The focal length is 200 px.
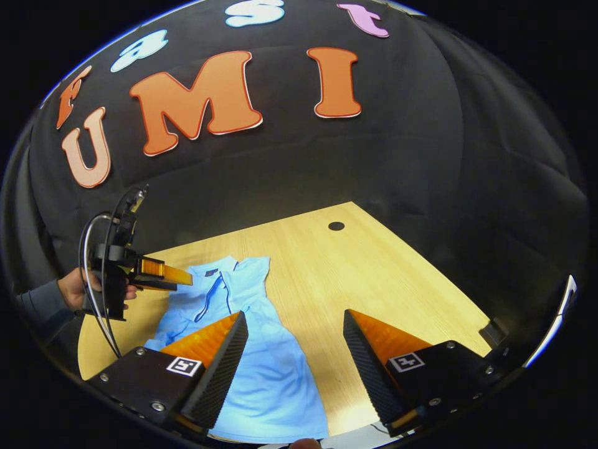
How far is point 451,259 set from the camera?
0.71m

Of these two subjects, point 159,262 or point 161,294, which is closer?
point 159,262

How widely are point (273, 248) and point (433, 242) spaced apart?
0.68 metres

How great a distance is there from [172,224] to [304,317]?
1.795 feet

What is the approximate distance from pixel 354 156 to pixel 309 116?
216 mm

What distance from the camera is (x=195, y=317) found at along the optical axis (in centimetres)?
33.5

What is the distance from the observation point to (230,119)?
0.43 m

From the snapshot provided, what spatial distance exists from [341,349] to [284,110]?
2.049 ft

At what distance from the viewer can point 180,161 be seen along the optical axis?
0.47 metres

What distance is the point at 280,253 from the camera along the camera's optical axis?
1.770 ft

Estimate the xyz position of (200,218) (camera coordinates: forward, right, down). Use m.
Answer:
(0.609, -0.329, -0.024)

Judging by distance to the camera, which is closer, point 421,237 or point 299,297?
point 299,297

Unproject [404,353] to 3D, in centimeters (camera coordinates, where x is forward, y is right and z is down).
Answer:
(7.1, 5.6, 7.5)

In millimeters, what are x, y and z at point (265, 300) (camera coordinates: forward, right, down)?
(380, -69, 178)

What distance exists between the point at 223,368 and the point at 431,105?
0.93 meters

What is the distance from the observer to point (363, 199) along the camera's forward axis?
29.33 inches

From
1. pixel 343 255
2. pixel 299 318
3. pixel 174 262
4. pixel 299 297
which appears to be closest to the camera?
pixel 299 318

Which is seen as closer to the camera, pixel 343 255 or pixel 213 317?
pixel 213 317

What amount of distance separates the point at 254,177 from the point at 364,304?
482mm

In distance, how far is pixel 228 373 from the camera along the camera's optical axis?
76 mm

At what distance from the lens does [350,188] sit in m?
0.70

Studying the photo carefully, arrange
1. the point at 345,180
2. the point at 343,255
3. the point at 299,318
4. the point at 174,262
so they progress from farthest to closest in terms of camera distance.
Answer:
the point at 345,180
the point at 174,262
the point at 343,255
the point at 299,318

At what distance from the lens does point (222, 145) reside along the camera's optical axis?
48.0 cm
